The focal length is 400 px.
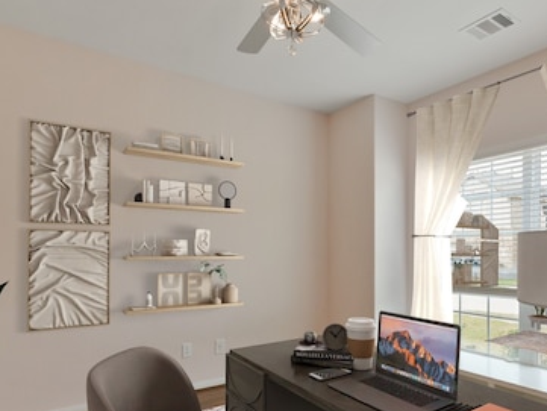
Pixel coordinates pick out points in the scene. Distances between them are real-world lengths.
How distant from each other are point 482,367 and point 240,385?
1.99 meters

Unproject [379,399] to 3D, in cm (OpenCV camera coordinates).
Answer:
(39, 72, 139)

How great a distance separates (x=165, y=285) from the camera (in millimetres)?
3295

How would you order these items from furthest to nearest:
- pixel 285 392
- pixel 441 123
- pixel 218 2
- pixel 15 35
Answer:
pixel 441 123 → pixel 15 35 → pixel 218 2 → pixel 285 392

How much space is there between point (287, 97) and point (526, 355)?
3.04 metres

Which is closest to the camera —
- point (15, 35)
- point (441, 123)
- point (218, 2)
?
point (218, 2)

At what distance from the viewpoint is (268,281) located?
12.5 ft

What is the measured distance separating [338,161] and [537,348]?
2434 mm

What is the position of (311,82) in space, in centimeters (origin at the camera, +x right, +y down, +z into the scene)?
(35, -107, 358)

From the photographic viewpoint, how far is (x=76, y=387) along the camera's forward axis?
116 inches

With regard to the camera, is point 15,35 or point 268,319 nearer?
point 15,35

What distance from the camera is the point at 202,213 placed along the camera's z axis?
140 inches

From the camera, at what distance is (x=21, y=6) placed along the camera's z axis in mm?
2680

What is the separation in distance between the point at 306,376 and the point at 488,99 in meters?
2.71

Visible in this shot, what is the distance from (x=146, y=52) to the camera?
318cm

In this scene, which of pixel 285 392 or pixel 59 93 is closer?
pixel 285 392

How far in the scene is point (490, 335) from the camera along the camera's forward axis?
313cm

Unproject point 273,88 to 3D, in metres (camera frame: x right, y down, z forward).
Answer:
(0.02, -1.05, 3.75)

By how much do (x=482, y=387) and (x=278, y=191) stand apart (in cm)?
272

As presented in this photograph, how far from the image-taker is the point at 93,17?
2.75m

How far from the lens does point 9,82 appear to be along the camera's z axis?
2920 mm

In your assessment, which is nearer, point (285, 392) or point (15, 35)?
point (285, 392)

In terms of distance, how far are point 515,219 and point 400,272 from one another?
3.78 ft
